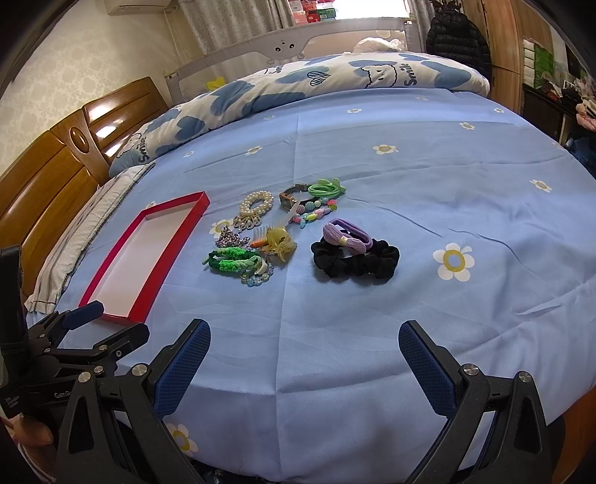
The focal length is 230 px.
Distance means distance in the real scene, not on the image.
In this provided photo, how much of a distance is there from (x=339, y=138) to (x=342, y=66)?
24.25 inches

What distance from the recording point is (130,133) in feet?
3.337

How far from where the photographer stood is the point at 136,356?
210 mm

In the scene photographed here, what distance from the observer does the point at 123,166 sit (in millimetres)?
805

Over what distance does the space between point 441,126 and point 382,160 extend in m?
0.279

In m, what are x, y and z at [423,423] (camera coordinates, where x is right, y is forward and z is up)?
(0.089, 0.117, -0.123)

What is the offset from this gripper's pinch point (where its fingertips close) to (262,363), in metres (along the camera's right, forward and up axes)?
(-0.036, 0.051, -0.057)

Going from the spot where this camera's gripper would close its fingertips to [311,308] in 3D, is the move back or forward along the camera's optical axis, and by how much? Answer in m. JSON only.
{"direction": "forward", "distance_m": 0.081}

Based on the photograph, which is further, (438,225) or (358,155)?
(358,155)

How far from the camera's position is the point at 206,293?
0.845 feet

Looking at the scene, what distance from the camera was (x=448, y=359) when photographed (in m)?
0.070

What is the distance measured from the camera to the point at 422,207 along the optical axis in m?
0.272

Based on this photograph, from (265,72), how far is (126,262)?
104.2cm

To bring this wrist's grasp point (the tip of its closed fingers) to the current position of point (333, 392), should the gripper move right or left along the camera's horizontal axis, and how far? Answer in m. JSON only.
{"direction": "right", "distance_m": 0.023}

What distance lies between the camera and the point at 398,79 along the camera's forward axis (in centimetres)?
68.6

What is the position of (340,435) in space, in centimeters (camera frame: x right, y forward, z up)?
(2.8, 12.9, -13.3)

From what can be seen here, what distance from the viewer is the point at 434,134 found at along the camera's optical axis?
0.414 m

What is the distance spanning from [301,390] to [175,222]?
1.311ft

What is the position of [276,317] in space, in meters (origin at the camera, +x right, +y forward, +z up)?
(-0.025, 0.213, -0.059)

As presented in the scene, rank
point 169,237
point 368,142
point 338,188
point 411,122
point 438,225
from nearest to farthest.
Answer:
1. point 438,225
2. point 338,188
3. point 169,237
4. point 368,142
5. point 411,122

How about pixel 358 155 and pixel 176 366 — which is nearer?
pixel 176 366

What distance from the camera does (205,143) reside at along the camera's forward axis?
0.749m

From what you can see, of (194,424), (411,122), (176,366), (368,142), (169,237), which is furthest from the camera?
(411,122)

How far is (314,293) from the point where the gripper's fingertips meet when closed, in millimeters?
94

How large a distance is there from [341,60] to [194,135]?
2.493 ft

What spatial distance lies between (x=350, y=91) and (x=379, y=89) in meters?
0.122

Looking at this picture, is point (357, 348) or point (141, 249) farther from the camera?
point (141, 249)
